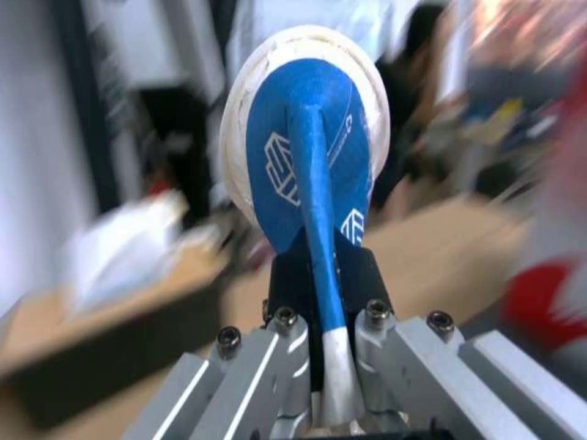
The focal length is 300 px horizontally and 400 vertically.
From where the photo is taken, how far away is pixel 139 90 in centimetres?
210.5

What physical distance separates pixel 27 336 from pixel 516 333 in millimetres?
604

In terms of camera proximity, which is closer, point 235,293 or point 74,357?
point 74,357

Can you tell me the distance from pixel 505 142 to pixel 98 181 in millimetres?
1383

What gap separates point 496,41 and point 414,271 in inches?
42.94

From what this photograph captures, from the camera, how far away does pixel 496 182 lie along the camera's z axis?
1.251m

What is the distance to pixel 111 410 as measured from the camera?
1.097ft

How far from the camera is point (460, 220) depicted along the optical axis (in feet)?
2.227

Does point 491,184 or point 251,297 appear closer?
point 251,297

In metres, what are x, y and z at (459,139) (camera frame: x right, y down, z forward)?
(0.768, -0.288, 1.354)

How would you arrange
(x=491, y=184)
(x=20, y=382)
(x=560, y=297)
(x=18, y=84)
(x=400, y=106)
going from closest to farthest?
(x=20, y=382)
(x=560, y=297)
(x=18, y=84)
(x=491, y=184)
(x=400, y=106)

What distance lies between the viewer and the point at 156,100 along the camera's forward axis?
2.156 meters

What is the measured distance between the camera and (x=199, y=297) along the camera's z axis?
361 mm

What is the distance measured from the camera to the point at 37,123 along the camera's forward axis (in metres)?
0.495

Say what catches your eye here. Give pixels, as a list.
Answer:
- cup (306,135)

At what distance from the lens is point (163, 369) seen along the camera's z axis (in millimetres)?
358

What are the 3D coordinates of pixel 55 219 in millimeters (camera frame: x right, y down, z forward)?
(-412, -4, 512)

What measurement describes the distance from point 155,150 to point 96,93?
1938mm
